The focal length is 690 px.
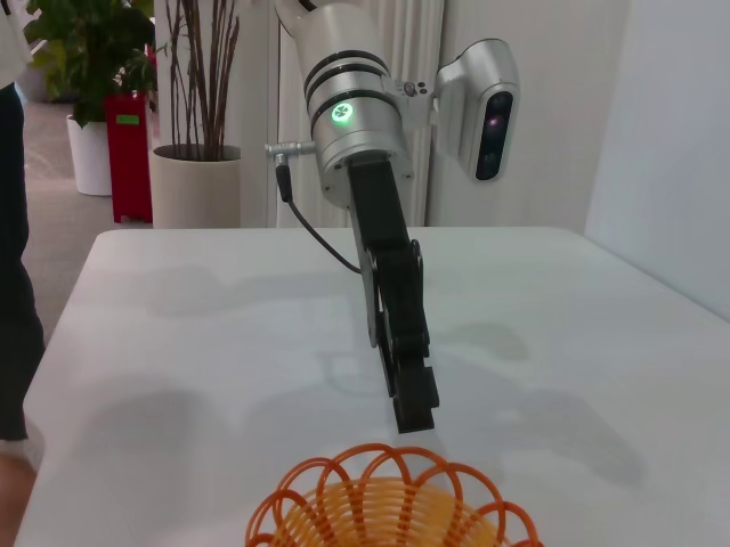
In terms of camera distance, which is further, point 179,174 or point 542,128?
point 179,174

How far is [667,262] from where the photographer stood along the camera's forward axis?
2.490ft

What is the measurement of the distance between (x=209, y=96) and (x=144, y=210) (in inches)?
36.01

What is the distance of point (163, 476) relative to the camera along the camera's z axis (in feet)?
1.30

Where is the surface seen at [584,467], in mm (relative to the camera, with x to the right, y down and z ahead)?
(131, 119, 429)

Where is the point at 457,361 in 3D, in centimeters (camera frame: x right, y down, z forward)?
(6.9, 7.0, 55.4)

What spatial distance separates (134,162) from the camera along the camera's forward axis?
3097 mm

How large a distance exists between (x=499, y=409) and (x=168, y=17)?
2.36 metres

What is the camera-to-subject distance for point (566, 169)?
1032mm

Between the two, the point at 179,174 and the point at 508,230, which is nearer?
the point at 508,230

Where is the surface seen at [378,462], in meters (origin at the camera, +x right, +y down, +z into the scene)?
(0.003, 0.099, 0.365)

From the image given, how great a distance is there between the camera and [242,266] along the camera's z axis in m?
0.74

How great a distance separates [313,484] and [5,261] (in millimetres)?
1221

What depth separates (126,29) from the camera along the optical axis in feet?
9.31

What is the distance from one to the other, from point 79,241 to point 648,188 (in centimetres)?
252.6

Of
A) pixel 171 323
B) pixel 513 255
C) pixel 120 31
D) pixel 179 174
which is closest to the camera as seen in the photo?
pixel 171 323

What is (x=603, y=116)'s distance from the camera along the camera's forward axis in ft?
2.94

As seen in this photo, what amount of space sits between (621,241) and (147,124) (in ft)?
8.74

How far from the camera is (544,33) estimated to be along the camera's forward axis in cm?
111.4

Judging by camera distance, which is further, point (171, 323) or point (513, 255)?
point (513, 255)

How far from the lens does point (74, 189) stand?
357.0cm

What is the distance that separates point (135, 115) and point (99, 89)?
17.6 cm

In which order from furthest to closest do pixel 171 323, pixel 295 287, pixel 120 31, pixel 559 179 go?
pixel 120 31, pixel 559 179, pixel 295 287, pixel 171 323
